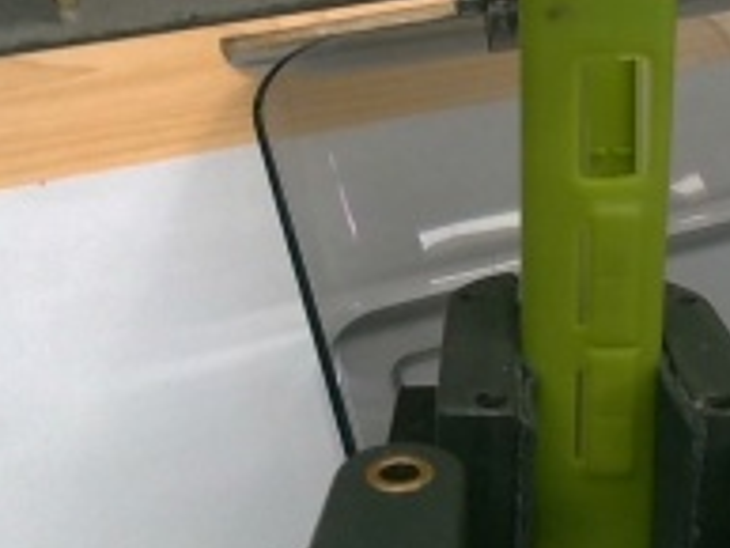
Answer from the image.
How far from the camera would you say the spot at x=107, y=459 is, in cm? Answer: approx. 22.6 centimeters
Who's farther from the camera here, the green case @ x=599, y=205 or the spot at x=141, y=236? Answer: the spot at x=141, y=236
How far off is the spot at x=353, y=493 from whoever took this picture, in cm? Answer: approx. 7.1 centimeters
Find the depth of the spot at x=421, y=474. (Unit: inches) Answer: approx. 2.9 inches
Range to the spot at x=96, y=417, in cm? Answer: approx. 23.4 centimeters
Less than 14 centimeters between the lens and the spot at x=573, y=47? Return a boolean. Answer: true
